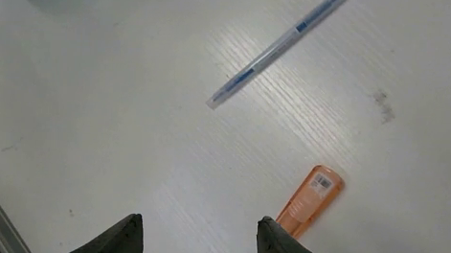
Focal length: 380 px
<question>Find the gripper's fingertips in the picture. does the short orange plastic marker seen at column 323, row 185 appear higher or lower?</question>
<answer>In the picture, the short orange plastic marker seen at column 323, row 185 appears higher than the gripper's fingertips.</answer>
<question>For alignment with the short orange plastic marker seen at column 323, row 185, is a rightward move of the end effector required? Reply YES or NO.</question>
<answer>YES.</answer>
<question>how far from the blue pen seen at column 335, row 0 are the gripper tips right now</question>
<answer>About 24.8 cm straight-line.</answer>
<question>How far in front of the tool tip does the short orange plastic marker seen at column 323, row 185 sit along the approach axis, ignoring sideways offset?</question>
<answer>10.8 cm ahead.</answer>
